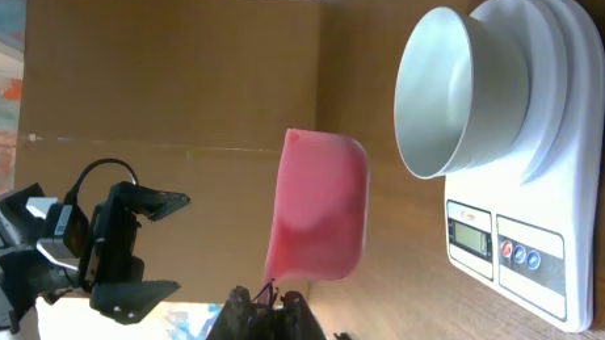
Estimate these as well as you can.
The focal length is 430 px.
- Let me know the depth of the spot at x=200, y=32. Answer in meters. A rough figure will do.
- 1.08 meters
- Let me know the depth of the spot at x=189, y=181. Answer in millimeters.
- 1095 millimeters
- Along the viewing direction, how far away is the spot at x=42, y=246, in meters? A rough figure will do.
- 0.37 meters
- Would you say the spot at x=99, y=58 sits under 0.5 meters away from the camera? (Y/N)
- N
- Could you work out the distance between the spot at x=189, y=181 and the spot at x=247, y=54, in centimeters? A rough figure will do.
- 37 centimeters
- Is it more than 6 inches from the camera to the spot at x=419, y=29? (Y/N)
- Y
